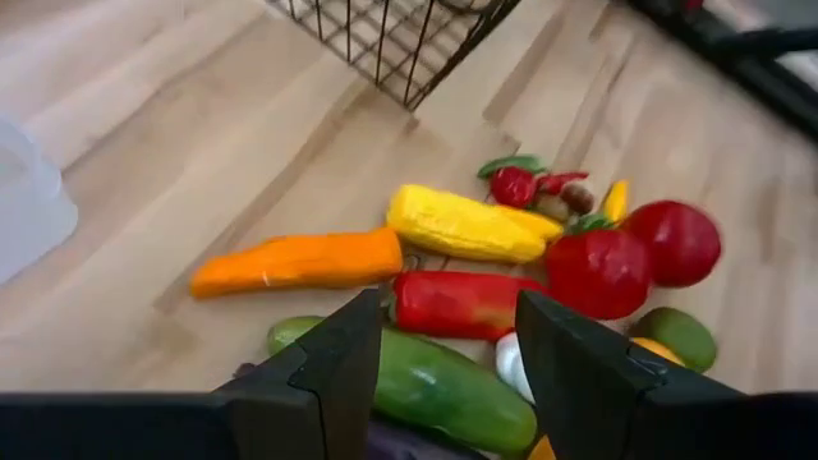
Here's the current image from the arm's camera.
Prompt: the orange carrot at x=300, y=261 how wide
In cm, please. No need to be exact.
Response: approx. 3 centimetres

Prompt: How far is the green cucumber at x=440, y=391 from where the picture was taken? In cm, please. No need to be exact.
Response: approx. 22 centimetres

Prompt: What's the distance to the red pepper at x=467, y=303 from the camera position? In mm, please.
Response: approx. 255 millimetres

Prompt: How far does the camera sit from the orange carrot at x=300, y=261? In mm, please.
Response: approx. 237 millimetres

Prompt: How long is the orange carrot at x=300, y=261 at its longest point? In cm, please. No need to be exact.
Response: approx. 12 centimetres

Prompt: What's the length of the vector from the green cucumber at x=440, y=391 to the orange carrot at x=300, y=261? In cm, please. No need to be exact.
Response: approx. 11 centimetres

